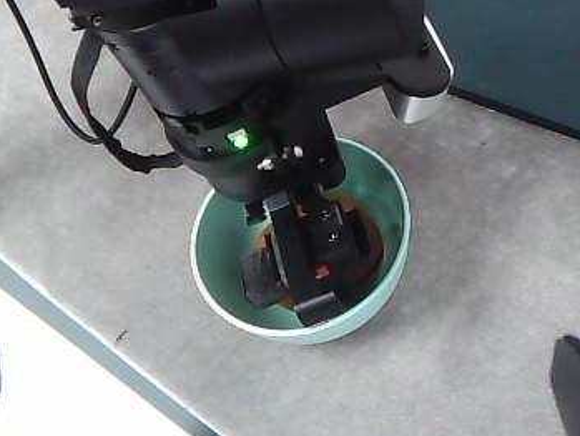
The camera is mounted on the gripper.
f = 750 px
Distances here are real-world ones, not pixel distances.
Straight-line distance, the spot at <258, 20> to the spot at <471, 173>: 238 mm.
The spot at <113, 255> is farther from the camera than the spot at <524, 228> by 69 mm.
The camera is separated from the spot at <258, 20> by 243 mm.
